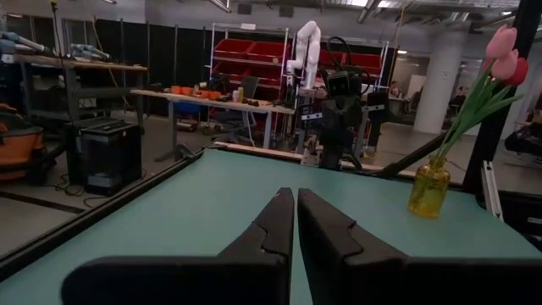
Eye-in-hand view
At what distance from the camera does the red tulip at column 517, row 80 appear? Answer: Approx. 468 millimetres
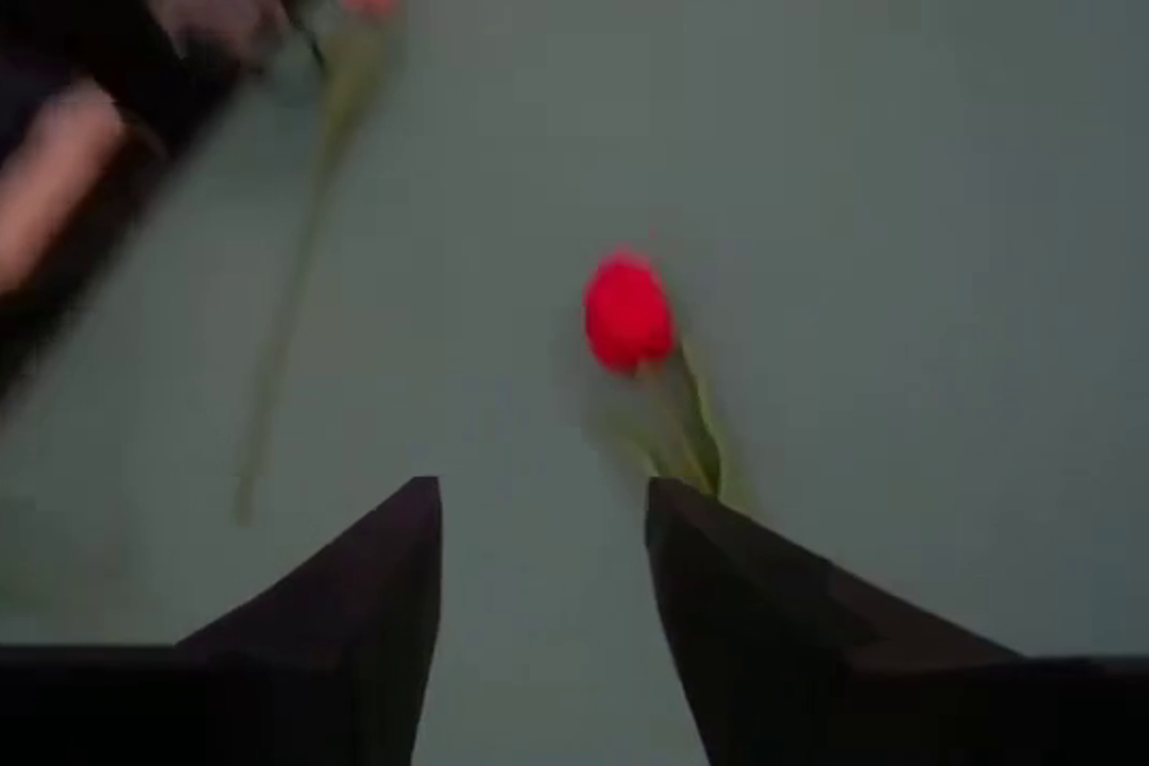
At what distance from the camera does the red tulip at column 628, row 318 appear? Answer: Approx. 256 millimetres
